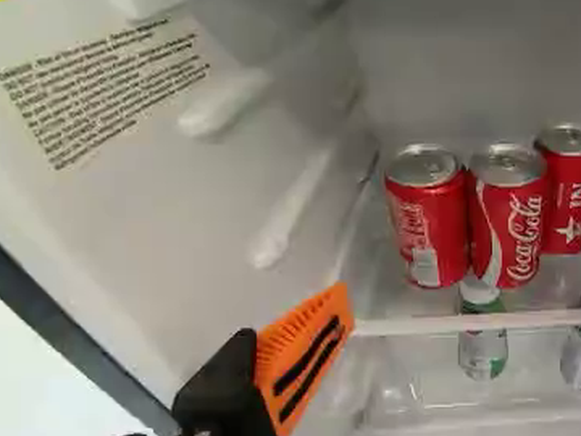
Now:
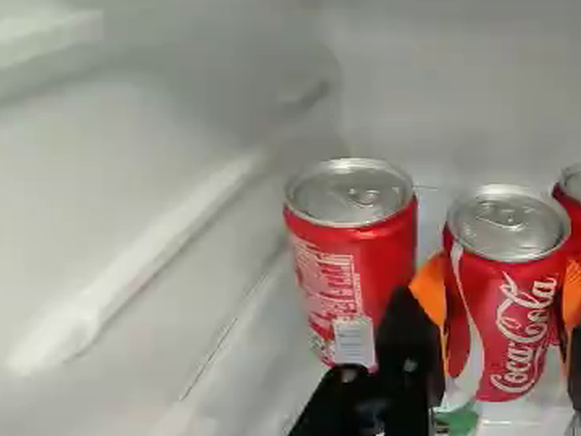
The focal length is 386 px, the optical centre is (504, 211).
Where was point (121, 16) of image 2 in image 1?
[269, 66]
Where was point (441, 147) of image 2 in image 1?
[450, 124]
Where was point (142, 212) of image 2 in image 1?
[290, 181]
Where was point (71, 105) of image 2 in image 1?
[260, 121]
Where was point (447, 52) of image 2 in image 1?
[447, 49]
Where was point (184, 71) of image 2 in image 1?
[295, 93]
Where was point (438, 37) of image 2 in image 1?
[438, 39]
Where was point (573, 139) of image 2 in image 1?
[553, 104]
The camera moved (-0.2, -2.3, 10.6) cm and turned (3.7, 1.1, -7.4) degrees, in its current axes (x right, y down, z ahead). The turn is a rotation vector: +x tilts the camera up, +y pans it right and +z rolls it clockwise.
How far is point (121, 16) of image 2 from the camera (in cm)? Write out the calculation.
Match in image 1: (269, 66)
Lens distortion: too large to triangulate
Depth ≈ 13.2 cm
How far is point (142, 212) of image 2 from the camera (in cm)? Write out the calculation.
Match in image 1: (290, 181)
Lens distortion: small
Without the rotation = (290, 181) rotated by (-3.7, -1.1, 7.4) degrees = (285, 178)
Shift in x = 285 − 142 = 143 px
Pixels from centre = 285 − 504 = -219 px
Depth = (focal length × move right − pixels from centre × move ahead) / shift = (386 × (-0.2) − (-219) × 10.6) / 143 = (-77.2 − (-2321.4)) / 143 = 2244.2 / 143 = 15.7 cm
